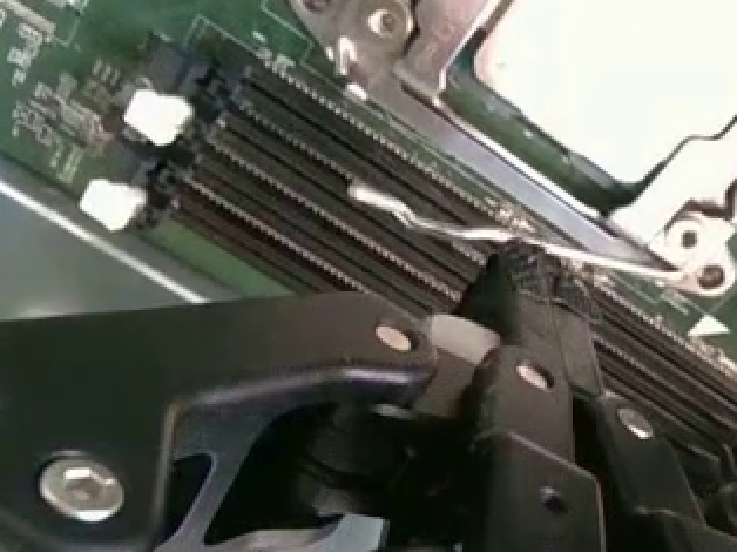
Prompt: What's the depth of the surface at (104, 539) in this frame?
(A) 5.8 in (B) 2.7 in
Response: (B)

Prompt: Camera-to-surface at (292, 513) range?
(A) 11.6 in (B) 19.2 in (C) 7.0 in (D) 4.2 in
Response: (D)

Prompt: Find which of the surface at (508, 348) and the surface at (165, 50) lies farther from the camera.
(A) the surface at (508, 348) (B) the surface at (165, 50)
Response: (B)

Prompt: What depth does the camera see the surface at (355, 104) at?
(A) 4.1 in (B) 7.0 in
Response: (B)

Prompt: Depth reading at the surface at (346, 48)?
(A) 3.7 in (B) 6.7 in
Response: (B)

